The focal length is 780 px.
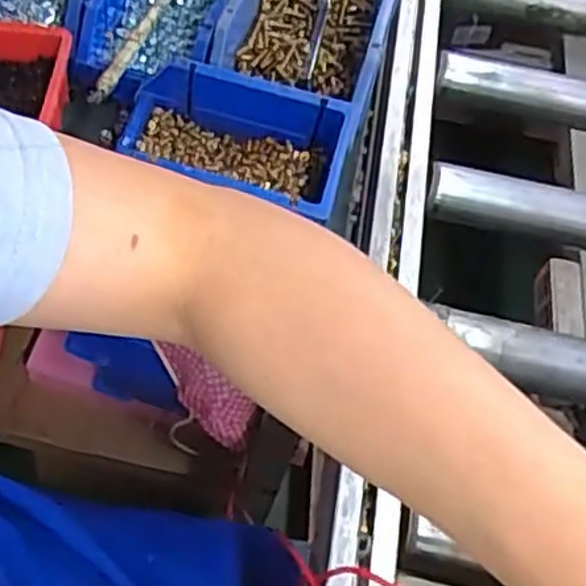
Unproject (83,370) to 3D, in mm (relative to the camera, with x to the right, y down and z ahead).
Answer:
(-227, 84, 840)

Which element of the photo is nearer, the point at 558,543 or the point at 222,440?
the point at 558,543

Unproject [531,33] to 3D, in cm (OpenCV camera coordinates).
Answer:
(33.8, -37.1, 113.2)

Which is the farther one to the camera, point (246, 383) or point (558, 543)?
point (246, 383)

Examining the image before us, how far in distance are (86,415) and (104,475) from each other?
6.9cm

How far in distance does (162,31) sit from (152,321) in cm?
39.5

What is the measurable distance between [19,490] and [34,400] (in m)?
0.314

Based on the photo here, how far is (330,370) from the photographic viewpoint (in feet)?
0.942

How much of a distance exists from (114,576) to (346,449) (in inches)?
13.08

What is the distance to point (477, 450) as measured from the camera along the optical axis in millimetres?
266

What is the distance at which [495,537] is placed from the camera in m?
0.265

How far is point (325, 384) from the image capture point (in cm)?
28.8

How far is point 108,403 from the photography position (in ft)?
2.877

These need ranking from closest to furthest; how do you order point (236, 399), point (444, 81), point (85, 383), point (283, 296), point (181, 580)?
point (283, 296) → point (181, 580) → point (236, 399) → point (444, 81) → point (85, 383)

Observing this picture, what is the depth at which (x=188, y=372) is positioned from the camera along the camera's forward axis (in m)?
0.671

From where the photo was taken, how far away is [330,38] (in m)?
0.654

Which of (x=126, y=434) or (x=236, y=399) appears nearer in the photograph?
(x=236, y=399)

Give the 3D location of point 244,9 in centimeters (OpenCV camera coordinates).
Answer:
(-4.0, -23.8, 64.2)

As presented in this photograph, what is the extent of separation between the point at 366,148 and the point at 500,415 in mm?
401

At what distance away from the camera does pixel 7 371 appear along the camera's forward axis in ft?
2.841

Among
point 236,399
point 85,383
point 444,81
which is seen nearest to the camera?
point 236,399

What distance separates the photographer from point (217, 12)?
1.898ft

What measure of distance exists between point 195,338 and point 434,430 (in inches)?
3.78
